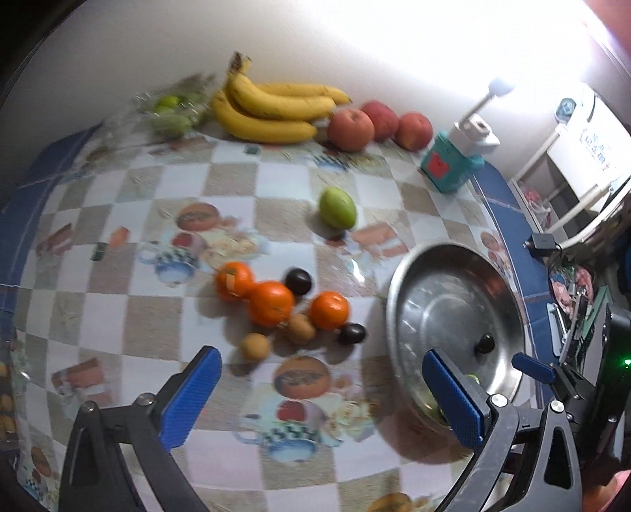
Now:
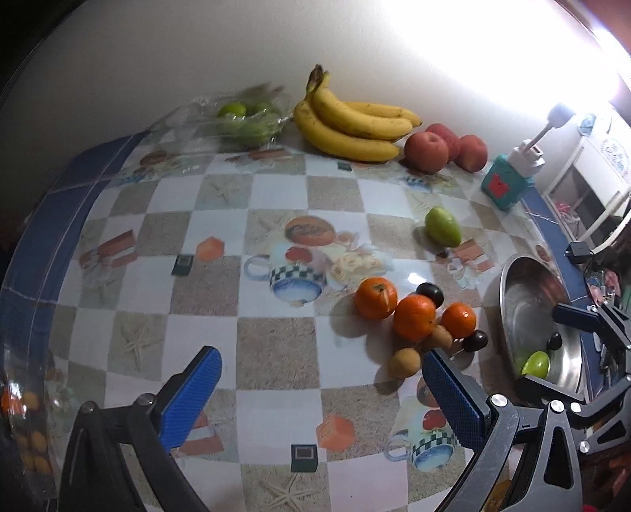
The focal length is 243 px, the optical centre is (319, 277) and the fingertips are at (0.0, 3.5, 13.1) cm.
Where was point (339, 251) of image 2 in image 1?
[217, 235]
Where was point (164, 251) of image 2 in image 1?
[88, 240]
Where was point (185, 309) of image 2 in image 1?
[97, 289]
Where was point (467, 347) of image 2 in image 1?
[342, 341]
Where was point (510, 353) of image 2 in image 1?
[394, 352]
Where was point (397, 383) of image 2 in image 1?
[250, 367]
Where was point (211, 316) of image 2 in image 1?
[112, 294]
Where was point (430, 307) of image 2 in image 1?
[280, 293]
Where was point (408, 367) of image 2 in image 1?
[250, 352]
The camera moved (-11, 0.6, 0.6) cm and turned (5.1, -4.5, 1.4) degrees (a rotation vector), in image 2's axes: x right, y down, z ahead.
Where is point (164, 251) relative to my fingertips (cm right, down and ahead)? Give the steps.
Same point in image 1: (88, 240)
Lens distortion: too large to triangulate
Estimated depth ~ 21.5 cm
Right of the camera ~ -16.2 cm
Down from the camera ~ -2.7 cm
Offset = (right, down, depth) - fingertips = (-16.2, -2.7, 21.5) - (0.0, 3.5, 13.1) = (-16.2, -6.2, 8.4) cm
Is that point where the fingertips would close? no
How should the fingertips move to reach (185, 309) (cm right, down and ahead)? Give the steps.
Same point in image 1: (97, 289)
Lens distortion: too large to triangulate
Estimated depth ~ 19.2 cm
Right of the camera ~ -12.0 cm
Down from the camera ~ 2.9 cm
Offset = (right, down, depth) - fingertips = (-12.0, 2.9, 19.2) - (0.0, 3.5, 13.1) = (-12.0, -0.6, 6.1) cm
Is that point where the fingertips would close? no
